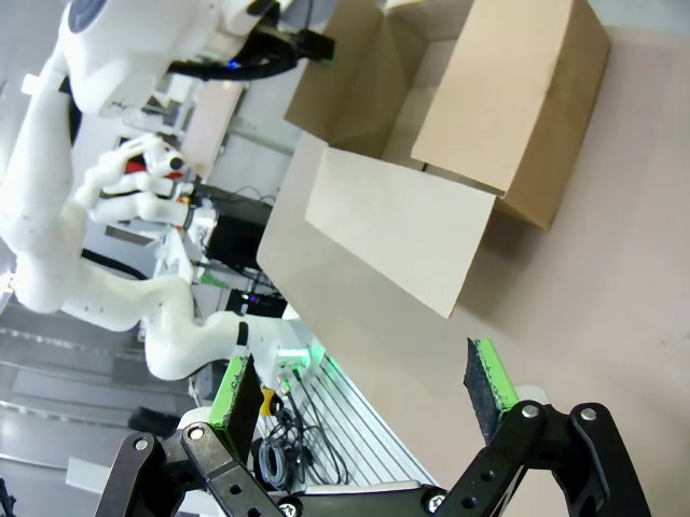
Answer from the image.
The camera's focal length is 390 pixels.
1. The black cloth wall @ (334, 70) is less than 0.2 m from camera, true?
not in the image
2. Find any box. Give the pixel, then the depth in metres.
(464, 97), 0.361 m
